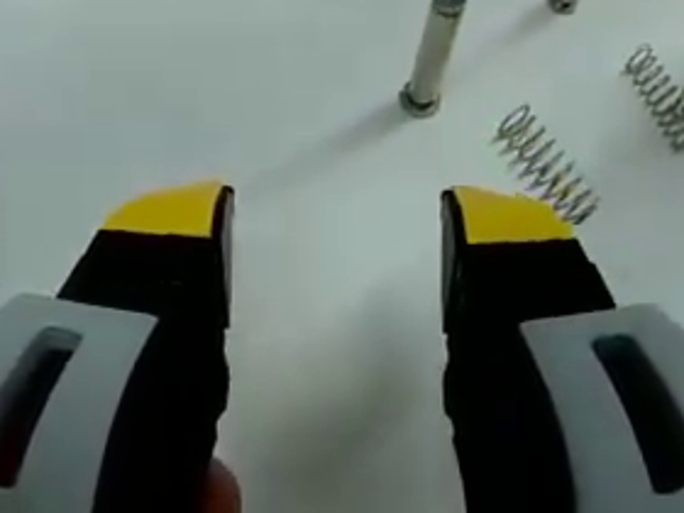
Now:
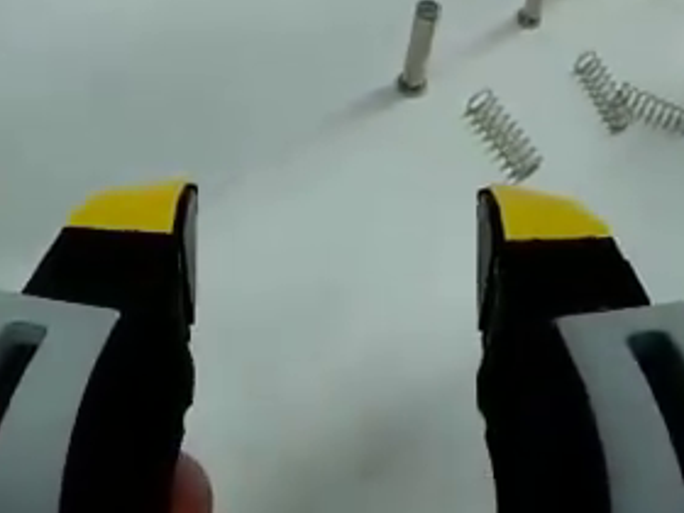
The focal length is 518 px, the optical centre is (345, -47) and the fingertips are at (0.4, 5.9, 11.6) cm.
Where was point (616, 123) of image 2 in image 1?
[679, 138]
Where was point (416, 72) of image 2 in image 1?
[428, 83]
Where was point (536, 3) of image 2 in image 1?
out of view
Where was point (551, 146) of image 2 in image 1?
[598, 172]
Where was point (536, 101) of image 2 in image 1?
[577, 114]
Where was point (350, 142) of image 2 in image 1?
[353, 173]
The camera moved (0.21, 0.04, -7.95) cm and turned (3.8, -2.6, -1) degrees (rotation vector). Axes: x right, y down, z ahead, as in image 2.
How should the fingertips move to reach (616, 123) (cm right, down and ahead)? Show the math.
Match in image 1: (679, 138)
Lens distortion: too large to triangulate
Estimated depth ≈ 25.3 cm
Right of the camera ≈ 15.4 cm
Down from the camera ≈ 9.6 cm
Offset = (right, down, depth) - fingertips = (15.4, 9.6, 25.3) - (0.4, 5.9, 11.6) = (15.0, 3.7, 13.7) cm
Between the fingers? no
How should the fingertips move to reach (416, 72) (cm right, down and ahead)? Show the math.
Match in image 1: (428, 83)
Lens distortion: small
Without the rotation = (428, 83) rotated by (-3.8, 2.6, 1) degrees = (452, 123)
Shift in y = 123 - 72 = 51 px
Pixels from centre = 123 - (-47) = 170 px
Depth = (focal length * move down - pixels from centre * move ahead) / shift = (518 * 0.04 - 170 * (-7.95)) / 51 = (20.72 - (-1351.5)) / 51 = 1372.22 / 51 = 26.9 cm
Right of the camera ≈ 3.8 cm
Down from the camera ≈ 6.3 cm
Offset = (right, down, depth) - fingertips = (3.8, 6.3, 26.9) - (0.4, 5.9, 11.6) = (3.4, 0.4, 15.3) cm
Between the fingers? no
